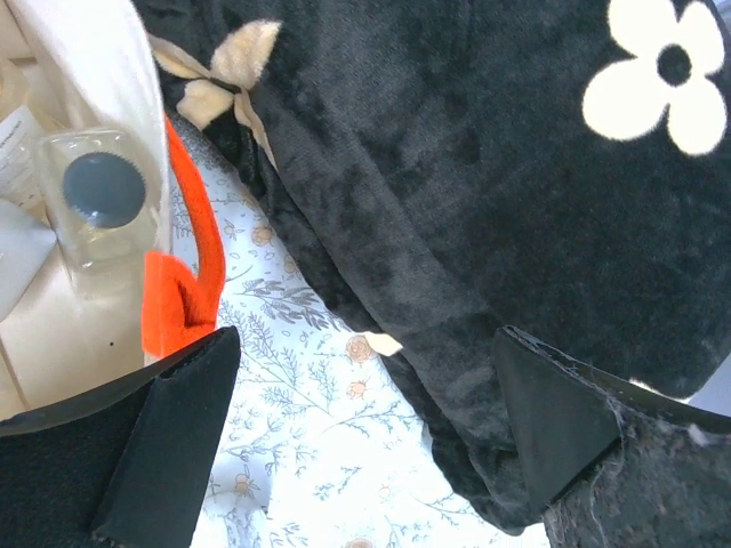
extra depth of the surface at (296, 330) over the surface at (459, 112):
18.1 centimetres
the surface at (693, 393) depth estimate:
31.6 centimetres
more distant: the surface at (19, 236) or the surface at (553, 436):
the surface at (19, 236)
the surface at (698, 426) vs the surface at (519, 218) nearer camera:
the surface at (698, 426)
